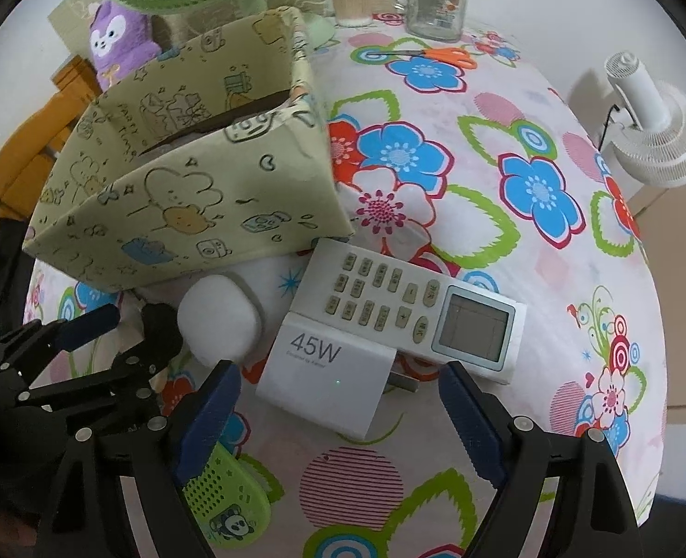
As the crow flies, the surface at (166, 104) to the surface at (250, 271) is 16.9 cm.
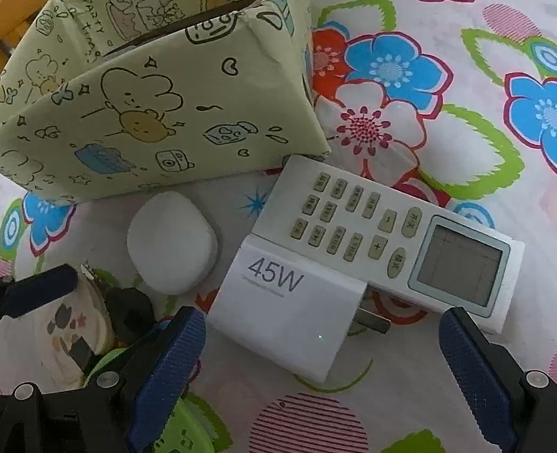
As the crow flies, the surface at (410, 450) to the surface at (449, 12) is 29.4 cm.
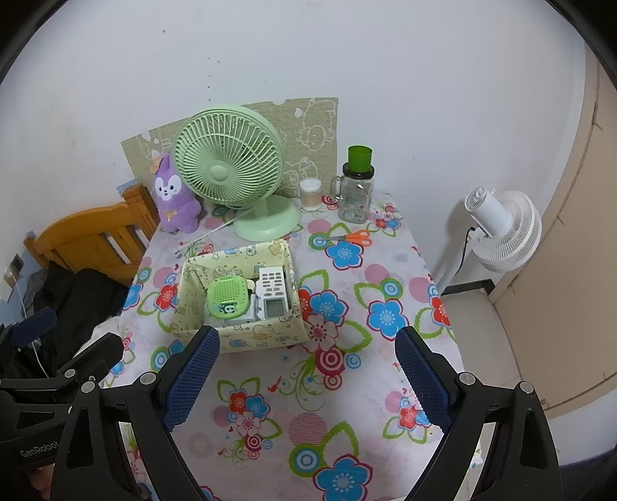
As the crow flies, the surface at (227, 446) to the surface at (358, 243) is 48.9 cm.
